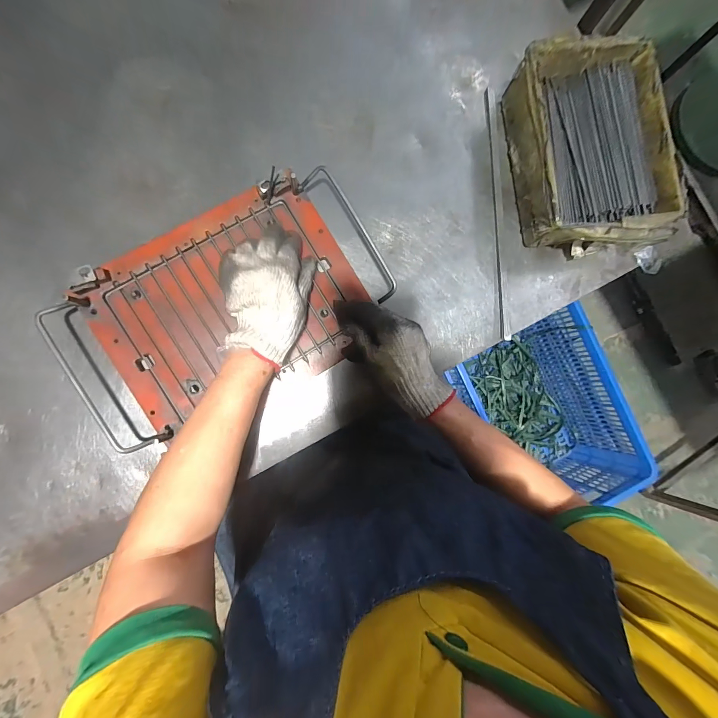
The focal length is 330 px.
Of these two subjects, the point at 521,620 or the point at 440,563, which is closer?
the point at 521,620

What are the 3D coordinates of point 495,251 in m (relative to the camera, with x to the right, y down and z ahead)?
(0.192, -0.151, 0.459)

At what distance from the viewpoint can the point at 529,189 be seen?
0.439m

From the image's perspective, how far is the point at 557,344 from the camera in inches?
41.47

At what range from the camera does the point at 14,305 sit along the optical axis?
0.387 m

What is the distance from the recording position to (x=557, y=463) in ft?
3.735

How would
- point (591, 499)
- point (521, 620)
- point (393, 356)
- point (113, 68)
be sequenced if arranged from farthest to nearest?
point (591, 499)
point (113, 68)
point (393, 356)
point (521, 620)

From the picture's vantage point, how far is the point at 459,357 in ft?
1.473

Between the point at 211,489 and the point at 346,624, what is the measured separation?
6.17 inches

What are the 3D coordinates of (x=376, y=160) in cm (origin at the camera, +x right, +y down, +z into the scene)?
(2.4, -27.2, 44.8)

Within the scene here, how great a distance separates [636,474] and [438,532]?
1001mm

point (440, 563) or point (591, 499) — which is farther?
point (591, 499)

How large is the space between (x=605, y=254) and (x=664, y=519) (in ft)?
4.230

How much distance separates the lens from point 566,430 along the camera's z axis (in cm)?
115.4

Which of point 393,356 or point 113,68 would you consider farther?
point 113,68

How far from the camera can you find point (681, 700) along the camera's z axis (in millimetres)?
158

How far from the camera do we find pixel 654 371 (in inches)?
49.41

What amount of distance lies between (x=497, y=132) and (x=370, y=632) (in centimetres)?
59.4

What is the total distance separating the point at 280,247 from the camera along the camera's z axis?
1.200 ft

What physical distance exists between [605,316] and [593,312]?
1.90 inches

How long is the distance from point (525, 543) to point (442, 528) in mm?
58

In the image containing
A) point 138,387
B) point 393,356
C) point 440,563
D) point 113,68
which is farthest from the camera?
point 113,68

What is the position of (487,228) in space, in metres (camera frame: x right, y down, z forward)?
(0.182, -0.184, 0.461)
